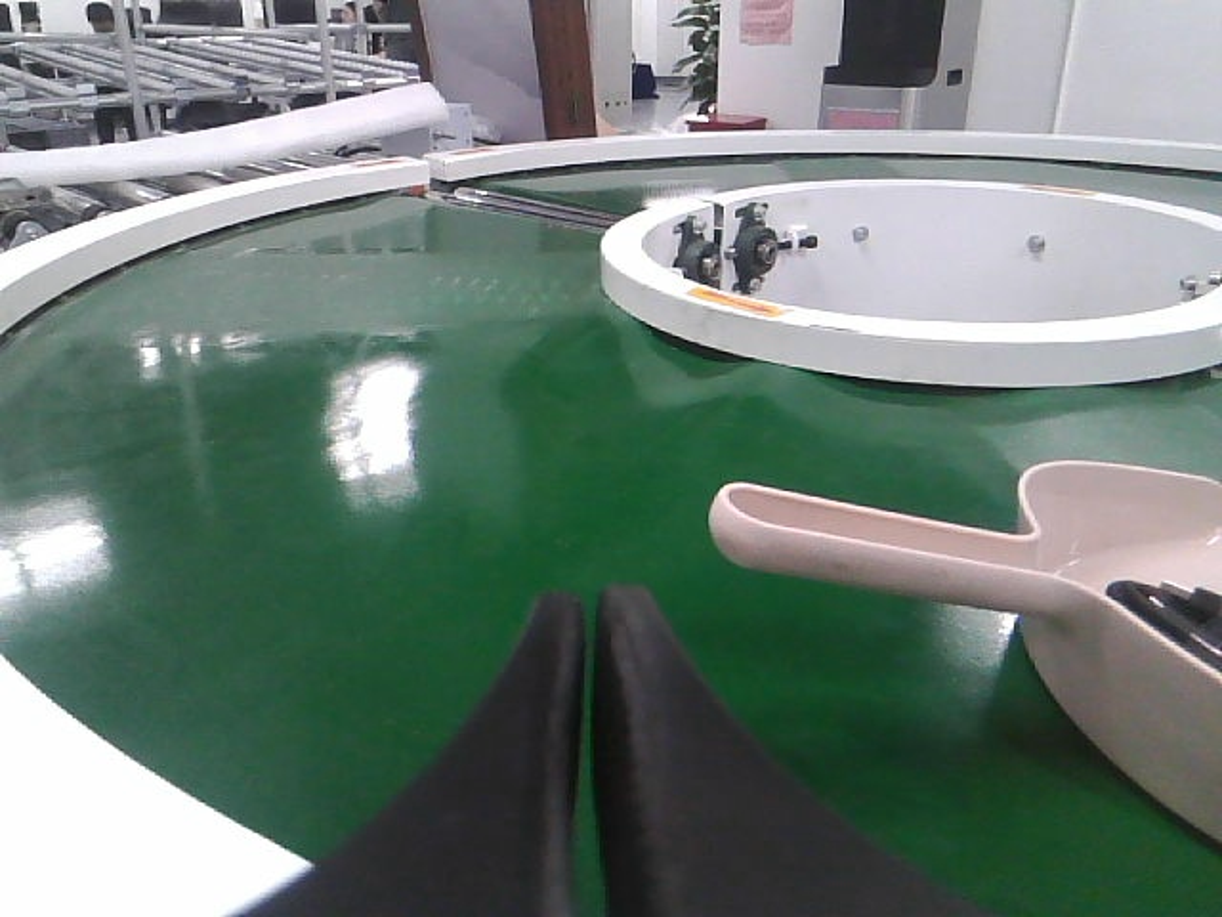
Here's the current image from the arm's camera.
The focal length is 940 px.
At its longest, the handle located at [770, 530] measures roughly 12 cm.
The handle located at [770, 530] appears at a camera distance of 29 cm.
